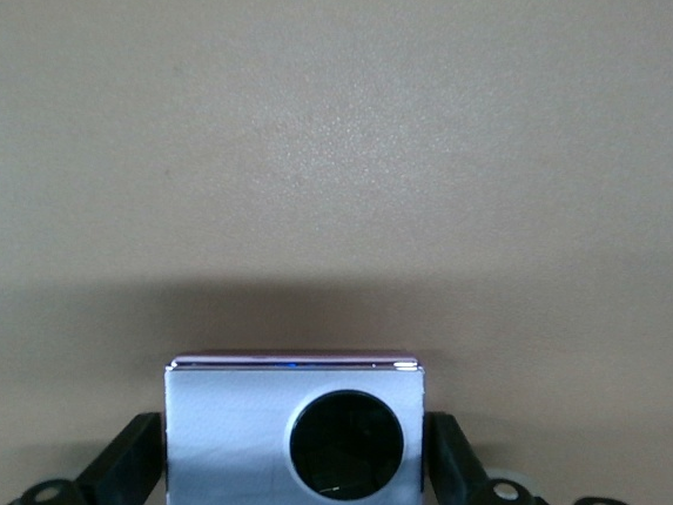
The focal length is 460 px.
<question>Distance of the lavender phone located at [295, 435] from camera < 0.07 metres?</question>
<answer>Nope</answer>
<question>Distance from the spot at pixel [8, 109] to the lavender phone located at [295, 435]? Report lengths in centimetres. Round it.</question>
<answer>13 centimetres</answer>
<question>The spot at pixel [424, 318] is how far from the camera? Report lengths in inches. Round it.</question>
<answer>6 inches</answer>
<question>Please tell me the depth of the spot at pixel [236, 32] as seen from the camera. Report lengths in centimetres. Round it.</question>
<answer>14 centimetres</answer>
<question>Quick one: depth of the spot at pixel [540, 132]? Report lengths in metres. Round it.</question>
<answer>0.14 metres</answer>
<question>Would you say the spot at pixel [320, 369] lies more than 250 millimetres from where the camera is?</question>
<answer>Nope</answer>
